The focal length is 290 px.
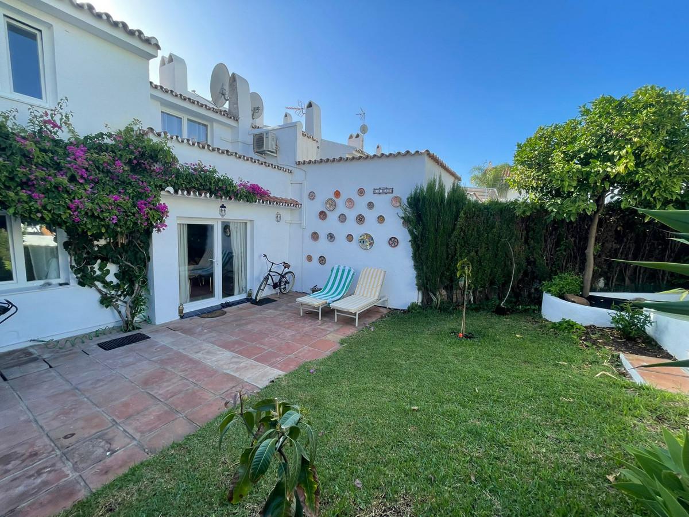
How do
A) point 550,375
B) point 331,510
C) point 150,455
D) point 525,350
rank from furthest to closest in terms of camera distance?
point 525,350
point 550,375
point 150,455
point 331,510

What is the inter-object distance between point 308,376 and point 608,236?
28.3ft

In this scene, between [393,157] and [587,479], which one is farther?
[393,157]

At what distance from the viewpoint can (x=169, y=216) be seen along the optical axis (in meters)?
7.21

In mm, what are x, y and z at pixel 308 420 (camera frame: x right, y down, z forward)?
(-224, 994, 1758)

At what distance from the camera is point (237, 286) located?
9.48m

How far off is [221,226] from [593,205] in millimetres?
9567

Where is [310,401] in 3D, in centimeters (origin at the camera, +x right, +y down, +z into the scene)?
(-48, 199, 398)

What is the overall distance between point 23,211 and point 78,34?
4.09m

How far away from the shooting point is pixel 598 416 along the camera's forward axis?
3.30 m

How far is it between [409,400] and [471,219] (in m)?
6.27

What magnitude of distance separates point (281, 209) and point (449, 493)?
946cm

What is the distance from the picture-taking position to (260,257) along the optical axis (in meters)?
9.84

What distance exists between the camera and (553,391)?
3932mm

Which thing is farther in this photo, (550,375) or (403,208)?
(403,208)

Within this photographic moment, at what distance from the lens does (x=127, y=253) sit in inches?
263

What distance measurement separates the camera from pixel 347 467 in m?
2.74

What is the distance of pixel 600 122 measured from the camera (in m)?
6.14

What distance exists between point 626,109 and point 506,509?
25.4ft

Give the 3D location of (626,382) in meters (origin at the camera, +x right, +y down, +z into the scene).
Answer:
(3.99, 1.76, 4.04)

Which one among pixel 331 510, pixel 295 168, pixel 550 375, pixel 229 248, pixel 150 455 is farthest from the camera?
pixel 295 168

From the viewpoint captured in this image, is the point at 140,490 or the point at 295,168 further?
the point at 295,168

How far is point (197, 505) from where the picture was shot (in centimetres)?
244
